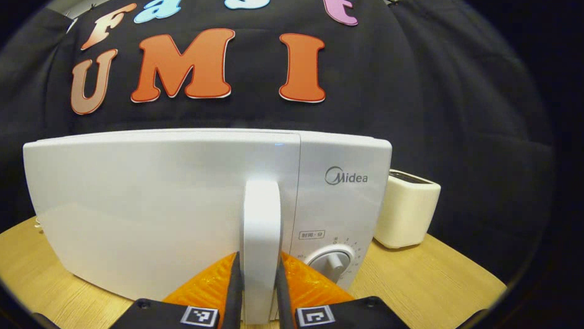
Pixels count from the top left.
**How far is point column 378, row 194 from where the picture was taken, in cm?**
15.0 centimetres

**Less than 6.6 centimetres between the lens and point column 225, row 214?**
no

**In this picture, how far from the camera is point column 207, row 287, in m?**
0.084 metres

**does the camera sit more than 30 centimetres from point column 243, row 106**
yes

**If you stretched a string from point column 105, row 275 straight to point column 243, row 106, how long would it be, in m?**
0.585 metres

